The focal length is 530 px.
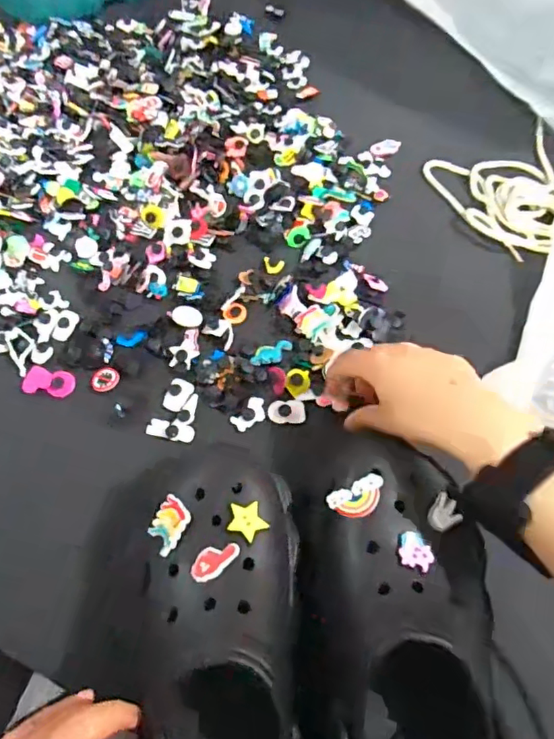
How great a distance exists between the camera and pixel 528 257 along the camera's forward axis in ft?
1.781

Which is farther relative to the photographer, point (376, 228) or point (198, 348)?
point (376, 228)

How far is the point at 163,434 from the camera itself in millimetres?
450

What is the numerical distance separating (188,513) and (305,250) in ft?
1.014

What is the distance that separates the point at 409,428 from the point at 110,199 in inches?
16.22

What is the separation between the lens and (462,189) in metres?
0.596

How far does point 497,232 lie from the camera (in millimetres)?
564

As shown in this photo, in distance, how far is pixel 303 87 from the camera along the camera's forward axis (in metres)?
0.671

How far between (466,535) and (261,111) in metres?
0.534

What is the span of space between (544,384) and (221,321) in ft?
0.949

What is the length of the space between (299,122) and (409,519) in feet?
1.606

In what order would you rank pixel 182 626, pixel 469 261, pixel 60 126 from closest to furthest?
1. pixel 182 626
2. pixel 469 261
3. pixel 60 126

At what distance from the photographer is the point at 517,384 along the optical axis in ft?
1.593

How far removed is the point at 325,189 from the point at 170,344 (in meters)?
0.254

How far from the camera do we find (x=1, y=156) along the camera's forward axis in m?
0.582

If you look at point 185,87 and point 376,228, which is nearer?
point 376,228

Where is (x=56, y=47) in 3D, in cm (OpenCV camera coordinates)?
(-28.4, -41.5, 63.8)

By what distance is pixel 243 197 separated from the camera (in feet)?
1.902

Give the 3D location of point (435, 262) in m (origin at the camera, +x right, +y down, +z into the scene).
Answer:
(0.159, -0.110, 0.551)

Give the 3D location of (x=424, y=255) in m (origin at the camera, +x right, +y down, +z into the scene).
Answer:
(0.150, -0.119, 0.555)

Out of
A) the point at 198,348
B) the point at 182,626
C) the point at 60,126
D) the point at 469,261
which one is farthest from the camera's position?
the point at 60,126

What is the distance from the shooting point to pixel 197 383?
472 mm

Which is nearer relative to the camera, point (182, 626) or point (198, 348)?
point (182, 626)
